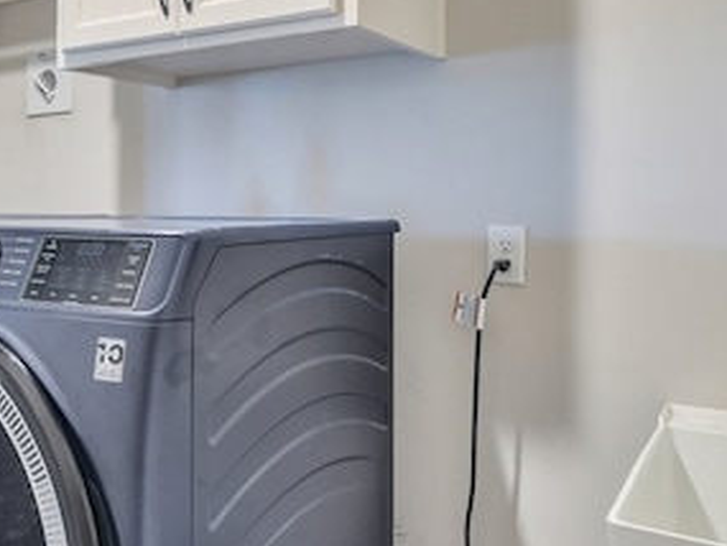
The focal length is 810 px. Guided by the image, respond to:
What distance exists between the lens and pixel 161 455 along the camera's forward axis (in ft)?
3.20

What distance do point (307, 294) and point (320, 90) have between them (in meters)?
0.63

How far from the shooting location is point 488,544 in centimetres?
166

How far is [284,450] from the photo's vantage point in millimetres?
1237

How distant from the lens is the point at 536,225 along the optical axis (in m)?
1.58

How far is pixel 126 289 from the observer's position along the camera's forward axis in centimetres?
100

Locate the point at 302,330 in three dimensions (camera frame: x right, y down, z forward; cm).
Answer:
(-10, 9, 130)

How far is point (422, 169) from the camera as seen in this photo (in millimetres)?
1684

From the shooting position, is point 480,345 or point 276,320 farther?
point 480,345

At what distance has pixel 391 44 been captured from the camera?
1.54 metres

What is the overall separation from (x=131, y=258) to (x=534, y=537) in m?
0.99

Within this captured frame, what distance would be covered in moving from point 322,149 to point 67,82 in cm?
85

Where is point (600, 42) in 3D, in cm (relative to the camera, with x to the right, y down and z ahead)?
(41, -41, 152)

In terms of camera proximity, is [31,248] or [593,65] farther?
[593,65]

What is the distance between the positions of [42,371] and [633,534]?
75 centimetres

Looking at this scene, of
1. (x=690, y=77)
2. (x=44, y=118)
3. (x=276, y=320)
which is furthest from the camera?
(x=44, y=118)

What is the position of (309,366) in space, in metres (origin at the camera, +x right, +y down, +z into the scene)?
(-0.09, 0.15, 1.32)

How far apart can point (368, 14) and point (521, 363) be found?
0.71 meters

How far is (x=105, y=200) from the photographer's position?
209 centimetres

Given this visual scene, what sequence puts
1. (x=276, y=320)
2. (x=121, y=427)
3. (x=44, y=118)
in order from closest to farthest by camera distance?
(x=121, y=427) < (x=276, y=320) < (x=44, y=118)

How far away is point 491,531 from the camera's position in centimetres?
166

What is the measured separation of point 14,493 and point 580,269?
3.41ft

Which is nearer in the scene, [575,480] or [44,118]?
[575,480]
